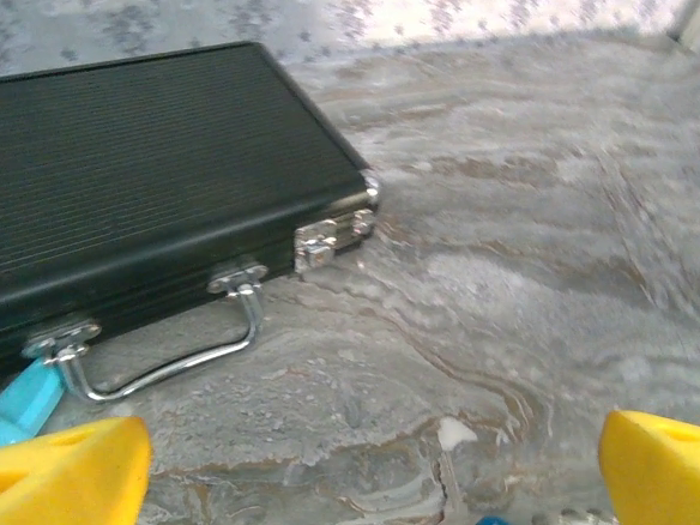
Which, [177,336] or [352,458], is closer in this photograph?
[352,458]

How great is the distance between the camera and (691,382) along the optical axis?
29.0cm

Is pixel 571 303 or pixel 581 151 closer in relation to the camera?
pixel 571 303

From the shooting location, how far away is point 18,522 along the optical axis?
63 mm

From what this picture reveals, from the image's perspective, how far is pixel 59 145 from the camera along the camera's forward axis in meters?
0.289

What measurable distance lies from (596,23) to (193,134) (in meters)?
0.621

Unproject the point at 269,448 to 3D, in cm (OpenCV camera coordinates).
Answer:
(-4.2, 9.7, 24.6)

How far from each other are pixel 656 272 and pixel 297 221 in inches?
10.94

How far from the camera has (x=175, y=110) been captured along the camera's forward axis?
321 millimetres

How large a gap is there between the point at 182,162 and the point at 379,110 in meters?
0.234

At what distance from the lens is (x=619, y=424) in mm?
85

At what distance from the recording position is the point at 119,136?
11.79 inches

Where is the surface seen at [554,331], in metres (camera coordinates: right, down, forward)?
(0.136, 0.046, 0.308)

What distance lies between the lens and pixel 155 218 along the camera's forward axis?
257 mm

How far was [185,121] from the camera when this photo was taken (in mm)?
315

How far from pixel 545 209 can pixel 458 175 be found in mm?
78

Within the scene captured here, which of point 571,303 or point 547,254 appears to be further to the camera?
point 547,254
